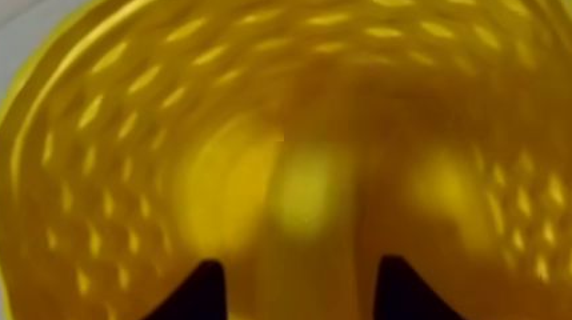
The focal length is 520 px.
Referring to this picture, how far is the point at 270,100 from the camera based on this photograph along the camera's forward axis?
21.8 cm

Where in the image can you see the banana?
[311, 188]

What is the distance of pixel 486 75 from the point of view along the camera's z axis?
17.6 centimetres

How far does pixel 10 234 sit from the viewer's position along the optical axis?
14.1 cm

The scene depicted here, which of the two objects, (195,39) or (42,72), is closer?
(42,72)

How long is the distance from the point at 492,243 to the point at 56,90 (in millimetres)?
172

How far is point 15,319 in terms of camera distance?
0.428 feet

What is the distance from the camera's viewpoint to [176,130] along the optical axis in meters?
0.208

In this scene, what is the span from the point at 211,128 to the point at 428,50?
0.094m

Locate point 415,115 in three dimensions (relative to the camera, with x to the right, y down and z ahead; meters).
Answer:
(0.053, -0.019, 0.208)

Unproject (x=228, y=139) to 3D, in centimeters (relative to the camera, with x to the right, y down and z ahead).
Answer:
(-2.4, -0.9, 22.1)

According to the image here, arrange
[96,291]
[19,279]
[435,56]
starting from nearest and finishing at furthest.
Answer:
[19,279], [96,291], [435,56]

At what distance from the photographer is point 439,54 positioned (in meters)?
0.188

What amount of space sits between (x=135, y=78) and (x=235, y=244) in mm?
85

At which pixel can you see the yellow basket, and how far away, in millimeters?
[86, 116], 172 millimeters

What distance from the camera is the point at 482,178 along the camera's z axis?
0.637 feet

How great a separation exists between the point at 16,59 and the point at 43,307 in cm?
18.7

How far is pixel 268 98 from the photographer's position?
21.7 cm

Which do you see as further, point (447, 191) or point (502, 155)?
point (447, 191)
